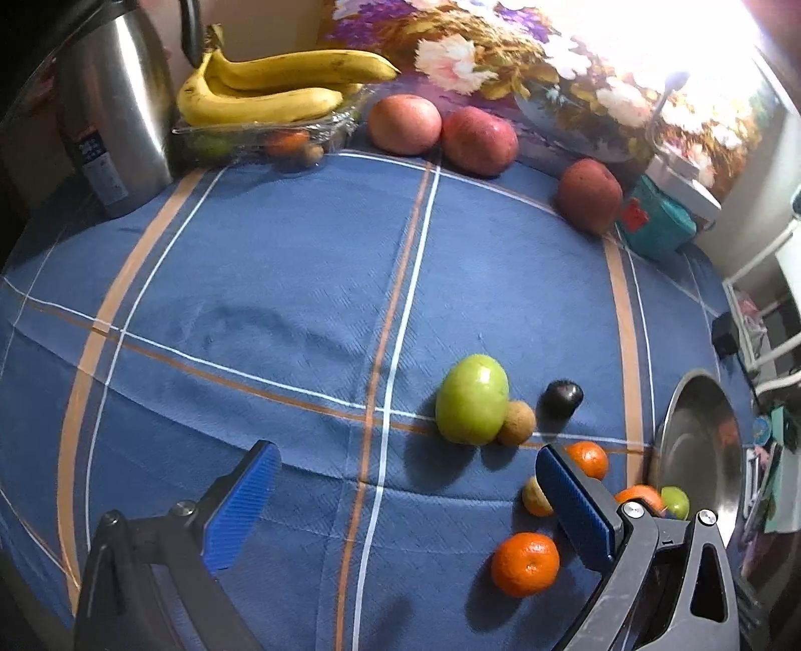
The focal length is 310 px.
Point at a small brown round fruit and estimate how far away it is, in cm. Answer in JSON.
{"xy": [518, 425], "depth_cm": 16.1}
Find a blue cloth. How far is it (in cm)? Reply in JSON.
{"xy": [257, 315], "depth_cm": 17.7}
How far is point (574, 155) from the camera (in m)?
0.27
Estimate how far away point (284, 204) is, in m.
0.21
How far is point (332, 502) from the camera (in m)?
0.15
